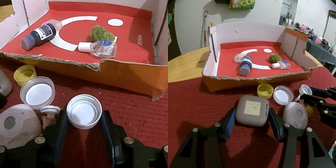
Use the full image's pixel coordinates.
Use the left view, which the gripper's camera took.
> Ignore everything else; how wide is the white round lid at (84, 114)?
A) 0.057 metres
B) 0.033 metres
B)
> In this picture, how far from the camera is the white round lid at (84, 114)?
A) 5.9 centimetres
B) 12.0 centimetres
B)
